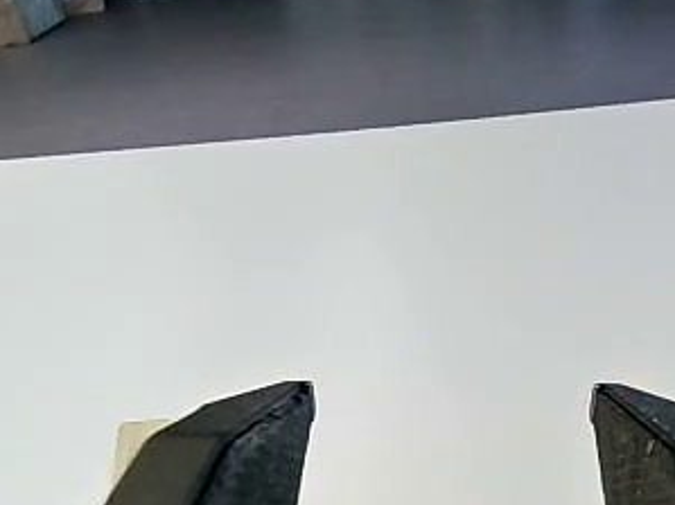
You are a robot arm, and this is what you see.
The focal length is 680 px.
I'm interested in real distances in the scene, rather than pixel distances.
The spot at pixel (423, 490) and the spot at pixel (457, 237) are 160 millimetres apart.
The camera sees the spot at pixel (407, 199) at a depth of 383 millimetres.
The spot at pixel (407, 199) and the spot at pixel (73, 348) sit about 178 millimetres from each other.
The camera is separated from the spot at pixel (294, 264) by 344 millimetres.
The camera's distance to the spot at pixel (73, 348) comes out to 313 millimetres.
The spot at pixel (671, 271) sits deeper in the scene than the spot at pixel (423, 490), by 76 millimetres.
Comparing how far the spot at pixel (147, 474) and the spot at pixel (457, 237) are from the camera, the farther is the spot at pixel (457, 237).
